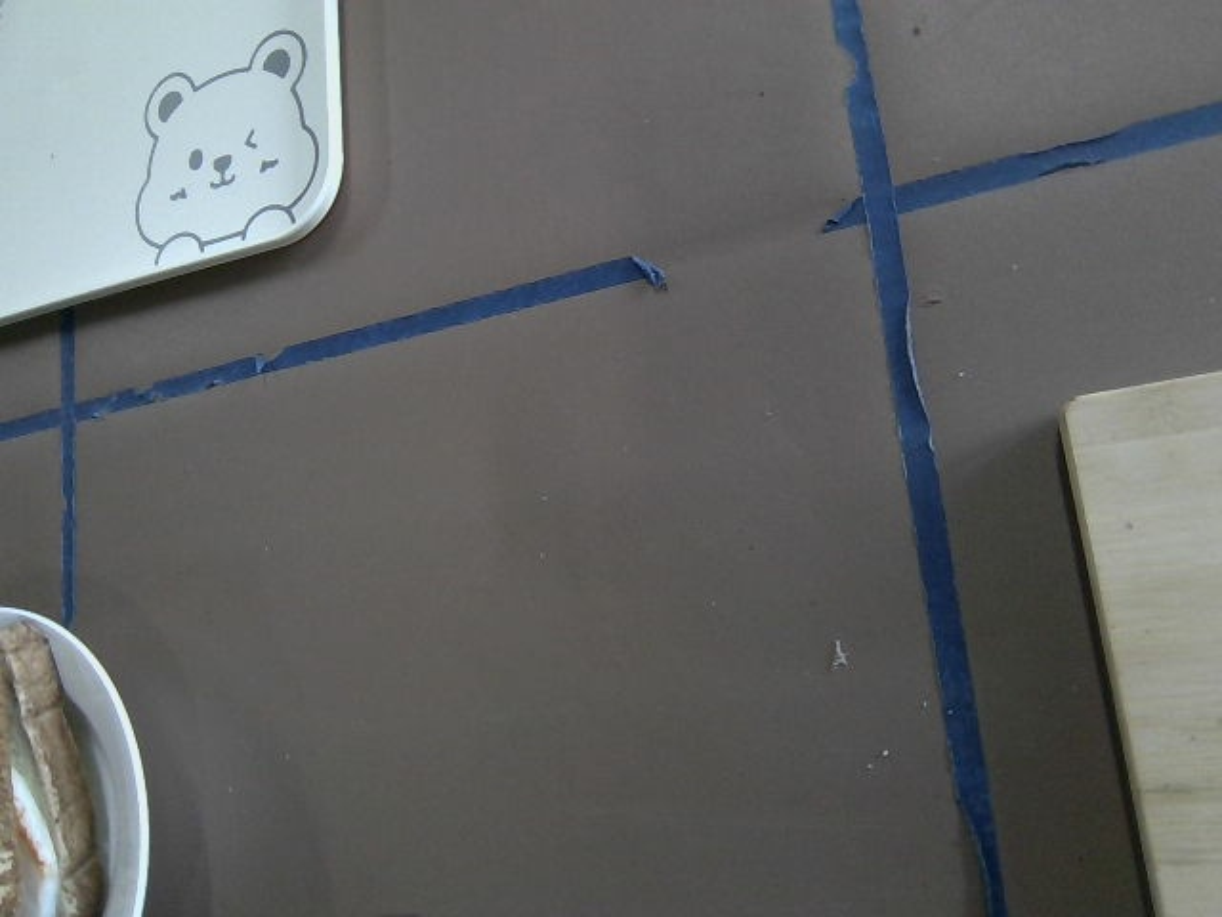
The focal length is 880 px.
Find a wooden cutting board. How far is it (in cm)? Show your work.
Pixel: (1142, 447)
Opposite edges: (1142, 386), (1142, 843)
Apparent size = 843 − 386 = 457 px
Real size ≈ 12.6 cm
Depth = focal length × real size / apparent size = 880 × 12.6 / 457 = 24.3 cm
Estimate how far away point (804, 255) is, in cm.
30.9
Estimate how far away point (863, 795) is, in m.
0.28
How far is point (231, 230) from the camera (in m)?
0.41
